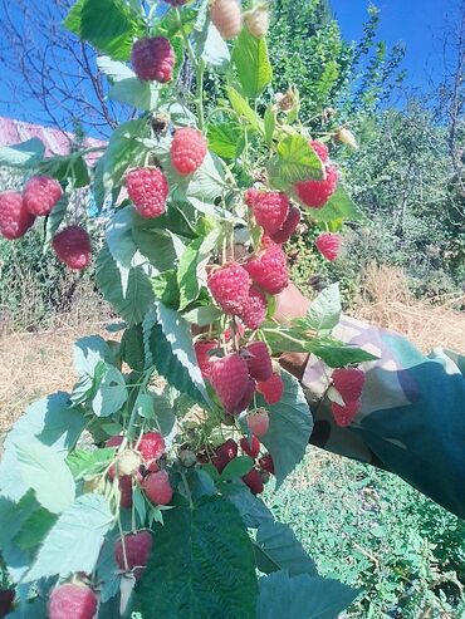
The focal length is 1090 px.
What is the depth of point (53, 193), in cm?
49.3
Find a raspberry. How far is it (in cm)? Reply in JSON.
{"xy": [230, 379], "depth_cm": 48.5}
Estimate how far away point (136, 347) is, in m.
0.55
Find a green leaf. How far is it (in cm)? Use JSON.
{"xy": [288, 427], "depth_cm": 58.1}
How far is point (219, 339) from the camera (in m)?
0.53
